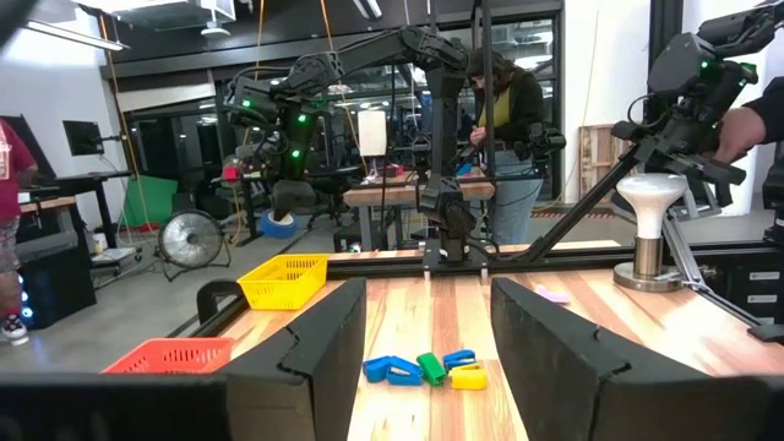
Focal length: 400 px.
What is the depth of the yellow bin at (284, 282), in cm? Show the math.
True span ~ 15.4 cm
Opposite edges: (238, 281), (325, 281)
Span in the image = 325 - 238 = 87 px
Depth = focal length * true span / span in the image = 400 * 15.4 / 87 = 70.8 cm
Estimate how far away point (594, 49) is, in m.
4.350
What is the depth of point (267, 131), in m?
0.613
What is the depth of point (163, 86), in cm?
471.9
